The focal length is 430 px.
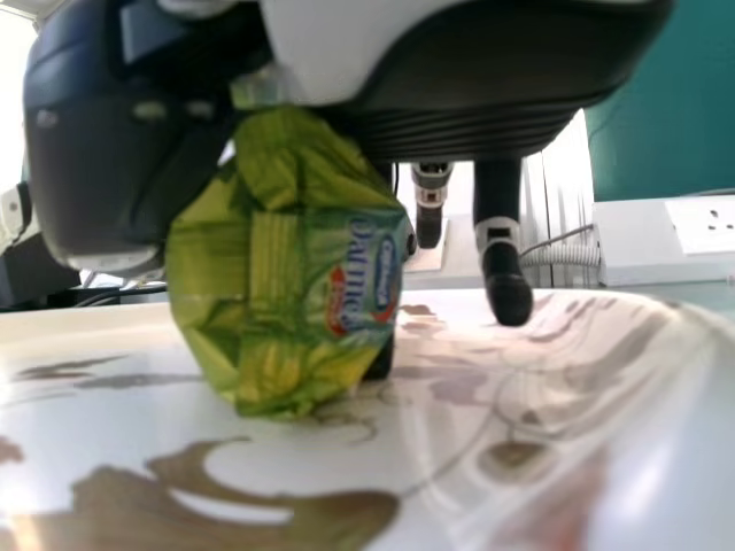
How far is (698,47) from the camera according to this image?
17.08 inches

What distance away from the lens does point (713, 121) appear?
0.440m

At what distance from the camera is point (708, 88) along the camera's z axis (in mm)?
437

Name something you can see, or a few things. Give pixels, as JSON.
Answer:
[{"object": "biscuit packet", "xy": [281, 277]}, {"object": "flowered plate", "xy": [436, 426]}]

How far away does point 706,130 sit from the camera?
44.5 cm

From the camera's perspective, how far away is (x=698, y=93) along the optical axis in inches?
17.44
